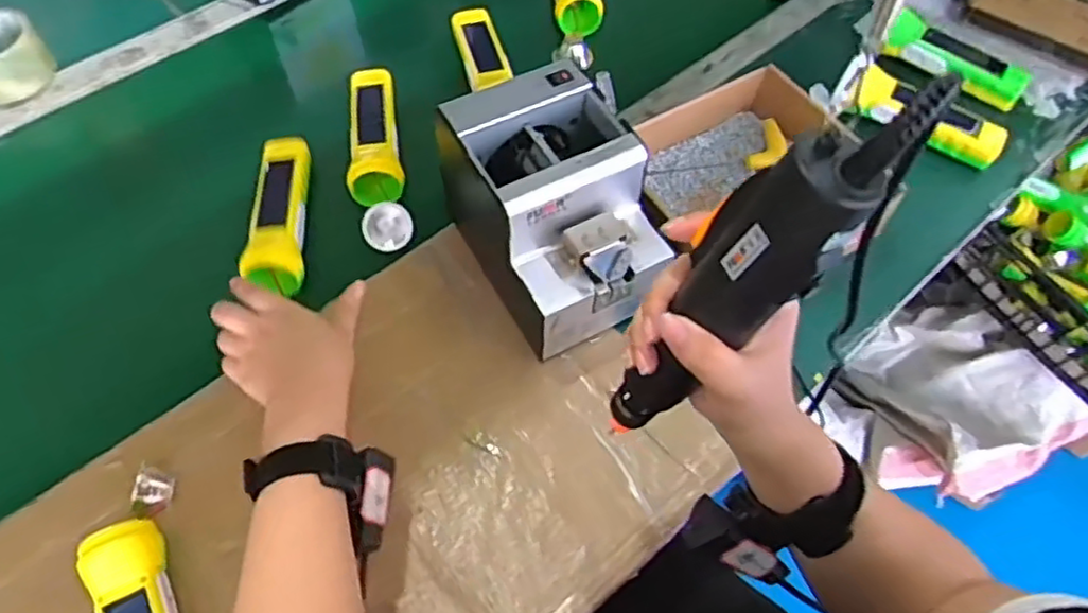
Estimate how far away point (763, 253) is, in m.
0.320
